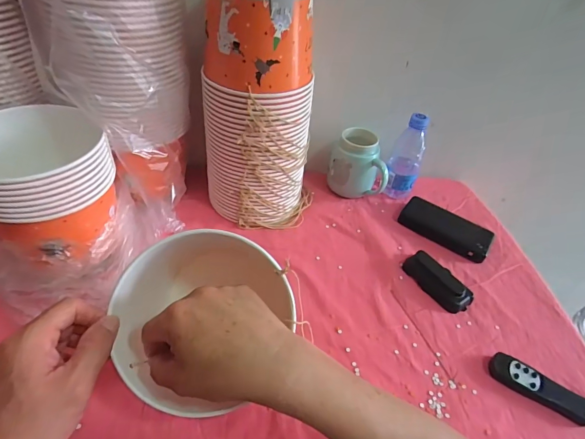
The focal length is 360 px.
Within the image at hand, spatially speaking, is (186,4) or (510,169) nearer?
(186,4)

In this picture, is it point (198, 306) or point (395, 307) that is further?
point (395, 307)

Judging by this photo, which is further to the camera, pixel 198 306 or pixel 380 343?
pixel 380 343

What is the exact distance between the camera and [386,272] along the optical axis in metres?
0.568

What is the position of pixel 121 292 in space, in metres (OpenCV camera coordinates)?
(-0.154, 0.066, 0.325)

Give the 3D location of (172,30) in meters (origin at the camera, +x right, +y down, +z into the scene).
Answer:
(-0.150, -0.236, 0.452)

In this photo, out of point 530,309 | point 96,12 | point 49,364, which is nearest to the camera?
point 49,364

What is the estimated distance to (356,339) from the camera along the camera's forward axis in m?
0.485

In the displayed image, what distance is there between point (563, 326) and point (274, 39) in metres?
0.569

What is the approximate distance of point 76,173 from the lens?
0.432 m

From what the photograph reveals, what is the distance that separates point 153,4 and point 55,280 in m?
0.351

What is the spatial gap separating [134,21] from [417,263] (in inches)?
19.87

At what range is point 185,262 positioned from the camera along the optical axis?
45.7 cm

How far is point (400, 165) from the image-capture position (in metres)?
0.695

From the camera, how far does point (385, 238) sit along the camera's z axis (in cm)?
62.6

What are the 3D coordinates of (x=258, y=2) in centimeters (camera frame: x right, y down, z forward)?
(-3.9, -24.7, 41.1)

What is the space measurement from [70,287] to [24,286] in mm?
51

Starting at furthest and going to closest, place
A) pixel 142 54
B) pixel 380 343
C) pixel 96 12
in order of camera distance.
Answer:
pixel 380 343 → pixel 142 54 → pixel 96 12

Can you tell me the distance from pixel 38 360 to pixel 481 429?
45.4cm

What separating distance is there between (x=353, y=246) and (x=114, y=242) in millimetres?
360

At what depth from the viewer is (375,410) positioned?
0.905ft

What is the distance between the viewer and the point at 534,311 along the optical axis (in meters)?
0.547

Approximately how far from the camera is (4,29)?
434mm
